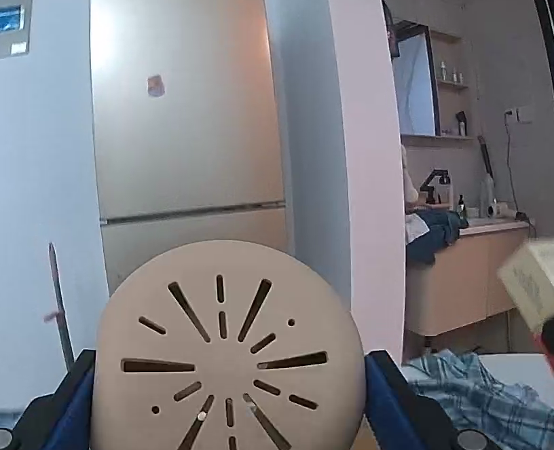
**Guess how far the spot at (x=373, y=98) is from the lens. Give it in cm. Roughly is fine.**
140cm

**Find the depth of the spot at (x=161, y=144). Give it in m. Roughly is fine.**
1.08m

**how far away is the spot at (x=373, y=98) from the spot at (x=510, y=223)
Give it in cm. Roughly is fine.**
90cm

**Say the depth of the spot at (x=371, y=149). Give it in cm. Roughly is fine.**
140cm

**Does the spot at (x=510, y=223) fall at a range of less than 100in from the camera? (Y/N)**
Y

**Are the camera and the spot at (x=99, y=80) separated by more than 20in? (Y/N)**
Y

